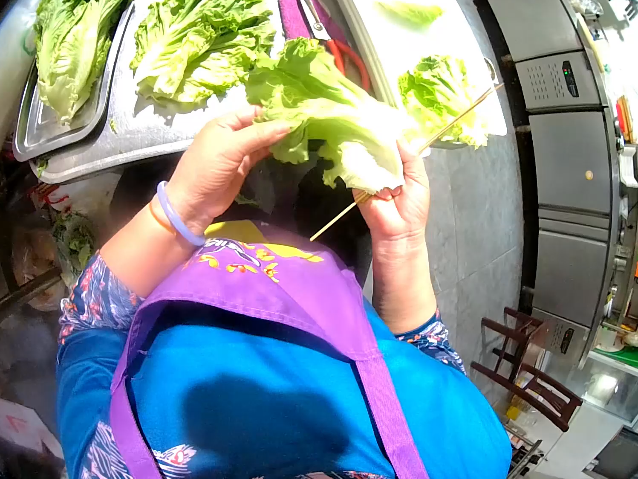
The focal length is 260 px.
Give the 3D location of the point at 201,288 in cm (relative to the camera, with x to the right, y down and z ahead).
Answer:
(-7.2, 2.9, 14.8)

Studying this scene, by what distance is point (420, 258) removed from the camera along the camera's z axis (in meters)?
0.281

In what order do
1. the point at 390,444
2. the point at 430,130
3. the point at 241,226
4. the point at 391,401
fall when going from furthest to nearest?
1. the point at 241,226
2. the point at 430,130
3. the point at 391,401
4. the point at 390,444

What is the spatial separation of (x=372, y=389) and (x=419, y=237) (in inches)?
6.61

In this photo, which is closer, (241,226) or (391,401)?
(391,401)

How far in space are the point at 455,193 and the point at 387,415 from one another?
1308mm

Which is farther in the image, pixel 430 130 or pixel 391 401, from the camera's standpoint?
pixel 430 130

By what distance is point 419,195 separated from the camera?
0.821 feet

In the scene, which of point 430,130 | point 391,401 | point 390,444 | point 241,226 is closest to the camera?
point 390,444

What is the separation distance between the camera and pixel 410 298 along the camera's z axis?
11.70 inches

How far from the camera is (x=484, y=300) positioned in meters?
1.515

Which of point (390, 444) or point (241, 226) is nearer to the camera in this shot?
point (390, 444)

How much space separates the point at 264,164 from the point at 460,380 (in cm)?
85.4

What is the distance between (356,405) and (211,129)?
0.250 meters

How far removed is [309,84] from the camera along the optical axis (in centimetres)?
21.3

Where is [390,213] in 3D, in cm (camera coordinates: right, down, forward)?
(7.2, -2.6, 25.9)

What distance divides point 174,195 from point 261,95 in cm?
11.9

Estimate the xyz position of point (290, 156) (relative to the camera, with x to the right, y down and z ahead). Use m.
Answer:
(-0.028, -0.079, 0.242)

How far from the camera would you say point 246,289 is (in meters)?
0.170

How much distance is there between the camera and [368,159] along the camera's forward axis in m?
0.233

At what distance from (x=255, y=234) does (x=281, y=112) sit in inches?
9.39

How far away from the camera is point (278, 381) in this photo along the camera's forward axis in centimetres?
15.7

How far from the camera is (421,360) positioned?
20.8cm
